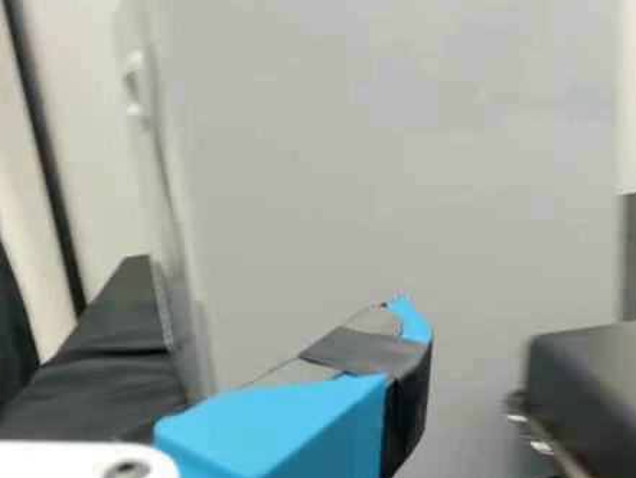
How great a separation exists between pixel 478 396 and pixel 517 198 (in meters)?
0.112

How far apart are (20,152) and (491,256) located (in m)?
0.910

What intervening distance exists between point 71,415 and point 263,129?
1.029 feet

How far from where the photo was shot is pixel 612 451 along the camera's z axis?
0.901 ft

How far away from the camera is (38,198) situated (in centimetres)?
107.7

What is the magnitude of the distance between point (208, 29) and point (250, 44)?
1.9cm

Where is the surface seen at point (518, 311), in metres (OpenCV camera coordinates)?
(0.113, 0.041, 0.362)

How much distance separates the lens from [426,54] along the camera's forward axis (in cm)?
32.2

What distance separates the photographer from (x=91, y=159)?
109.3 centimetres

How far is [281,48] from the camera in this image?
0.987ft

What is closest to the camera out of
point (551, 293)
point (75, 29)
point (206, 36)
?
point (206, 36)

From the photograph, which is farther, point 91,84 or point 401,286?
point 91,84

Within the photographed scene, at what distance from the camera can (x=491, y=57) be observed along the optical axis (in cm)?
33.3

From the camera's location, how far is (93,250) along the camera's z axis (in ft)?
3.720

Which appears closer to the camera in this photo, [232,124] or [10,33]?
[232,124]

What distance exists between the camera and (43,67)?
3.491 feet

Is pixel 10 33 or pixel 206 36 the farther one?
pixel 10 33

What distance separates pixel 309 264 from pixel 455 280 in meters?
0.082

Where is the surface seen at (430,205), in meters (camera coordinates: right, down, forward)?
(0.059, -0.017, 0.336)

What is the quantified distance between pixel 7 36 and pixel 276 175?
3.007ft

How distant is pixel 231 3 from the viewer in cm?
29.1

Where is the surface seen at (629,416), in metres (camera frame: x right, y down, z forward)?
(0.129, 0.074, 0.269)

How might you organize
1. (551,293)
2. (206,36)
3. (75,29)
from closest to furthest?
1. (206,36)
2. (551,293)
3. (75,29)
